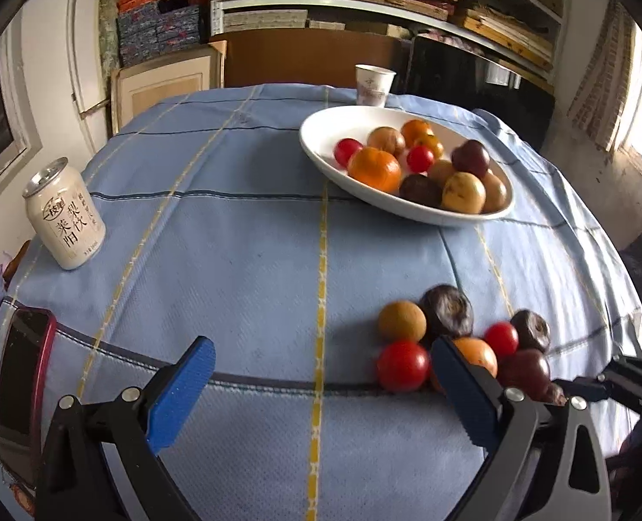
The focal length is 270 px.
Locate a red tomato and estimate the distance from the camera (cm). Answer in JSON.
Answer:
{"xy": [402, 365], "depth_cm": 12.2}

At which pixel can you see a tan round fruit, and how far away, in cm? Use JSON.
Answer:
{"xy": [402, 321], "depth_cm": 14.2}

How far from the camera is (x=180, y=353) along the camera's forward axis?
0.140 metres

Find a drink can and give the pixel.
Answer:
(66, 214)

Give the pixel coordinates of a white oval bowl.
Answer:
(322, 147)

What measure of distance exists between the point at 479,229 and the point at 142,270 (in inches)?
12.31

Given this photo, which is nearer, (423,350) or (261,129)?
(423,350)

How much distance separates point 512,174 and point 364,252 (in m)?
0.353

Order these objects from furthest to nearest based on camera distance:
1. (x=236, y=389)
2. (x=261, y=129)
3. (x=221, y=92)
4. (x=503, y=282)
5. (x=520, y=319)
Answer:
(x=221, y=92) > (x=261, y=129) > (x=503, y=282) > (x=520, y=319) > (x=236, y=389)

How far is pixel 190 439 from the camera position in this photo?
106 mm

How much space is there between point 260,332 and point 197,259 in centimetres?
7.9

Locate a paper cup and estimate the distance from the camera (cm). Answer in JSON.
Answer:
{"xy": [372, 84], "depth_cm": 39.2}

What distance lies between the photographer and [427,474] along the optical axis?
0.100 m

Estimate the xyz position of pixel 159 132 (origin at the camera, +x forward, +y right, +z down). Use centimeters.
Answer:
(33.8, -26.4, -21.1)

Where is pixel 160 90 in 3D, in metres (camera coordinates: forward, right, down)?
(0.912, -0.777, -0.828)

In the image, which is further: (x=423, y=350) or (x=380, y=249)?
(x=380, y=249)

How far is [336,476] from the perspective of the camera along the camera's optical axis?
102mm

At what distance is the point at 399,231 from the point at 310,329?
0.119 meters

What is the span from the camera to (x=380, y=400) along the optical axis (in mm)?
132

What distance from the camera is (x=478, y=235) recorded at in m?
0.230

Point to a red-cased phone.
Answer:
(20, 386)

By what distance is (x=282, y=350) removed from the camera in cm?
14.9

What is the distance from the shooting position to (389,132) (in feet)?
0.875
